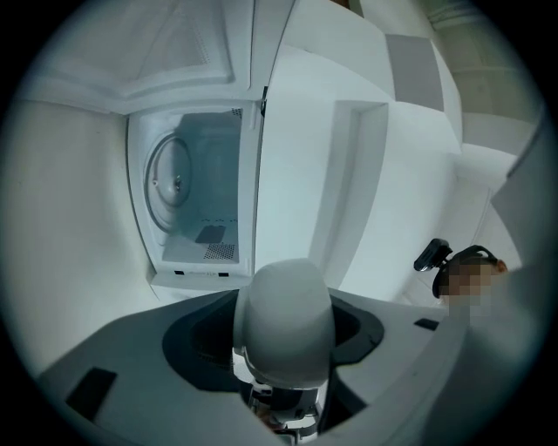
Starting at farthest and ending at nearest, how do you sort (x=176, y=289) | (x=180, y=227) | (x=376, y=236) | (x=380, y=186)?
(x=376, y=236), (x=380, y=186), (x=180, y=227), (x=176, y=289)

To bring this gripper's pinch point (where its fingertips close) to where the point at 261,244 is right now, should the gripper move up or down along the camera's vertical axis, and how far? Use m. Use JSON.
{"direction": "down", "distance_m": 0.044}

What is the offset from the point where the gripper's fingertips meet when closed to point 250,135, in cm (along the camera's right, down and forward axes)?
(-4.8, -18.0, 5.7)

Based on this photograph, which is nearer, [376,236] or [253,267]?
[253,267]

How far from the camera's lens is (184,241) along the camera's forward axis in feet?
0.949

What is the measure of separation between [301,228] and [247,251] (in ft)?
1.283

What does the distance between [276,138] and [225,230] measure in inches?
14.25

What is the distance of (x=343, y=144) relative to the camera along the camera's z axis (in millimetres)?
479

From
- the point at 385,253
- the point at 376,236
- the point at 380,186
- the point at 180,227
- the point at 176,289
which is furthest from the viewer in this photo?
the point at 385,253

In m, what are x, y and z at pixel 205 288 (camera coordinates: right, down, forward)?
(-0.149, 0.135, 0.231)

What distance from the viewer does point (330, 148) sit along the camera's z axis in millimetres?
476

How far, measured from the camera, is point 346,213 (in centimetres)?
59.9

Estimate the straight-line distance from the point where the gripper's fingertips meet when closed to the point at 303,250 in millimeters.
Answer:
568

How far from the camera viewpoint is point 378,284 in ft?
2.640

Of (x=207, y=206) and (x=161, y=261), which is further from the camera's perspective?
(x=207, y=206)

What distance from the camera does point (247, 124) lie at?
0.160 metres

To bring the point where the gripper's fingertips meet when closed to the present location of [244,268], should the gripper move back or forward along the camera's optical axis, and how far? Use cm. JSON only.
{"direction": "forward", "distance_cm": 15.2}

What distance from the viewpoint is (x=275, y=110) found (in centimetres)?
37.6

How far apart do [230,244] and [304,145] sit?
17.10 inches

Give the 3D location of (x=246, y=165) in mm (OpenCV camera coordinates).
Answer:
(-48, -85, 184)

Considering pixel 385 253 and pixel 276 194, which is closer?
pixel 276 194

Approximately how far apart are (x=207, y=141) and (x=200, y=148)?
1.15 inches

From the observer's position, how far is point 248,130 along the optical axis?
164 millimetres

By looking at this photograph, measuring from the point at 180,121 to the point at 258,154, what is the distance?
21.3 cm

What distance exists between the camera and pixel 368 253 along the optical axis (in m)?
0.571

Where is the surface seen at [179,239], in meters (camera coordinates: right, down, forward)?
(-0.252, 0.044, 0.287)

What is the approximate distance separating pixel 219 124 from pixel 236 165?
143mm
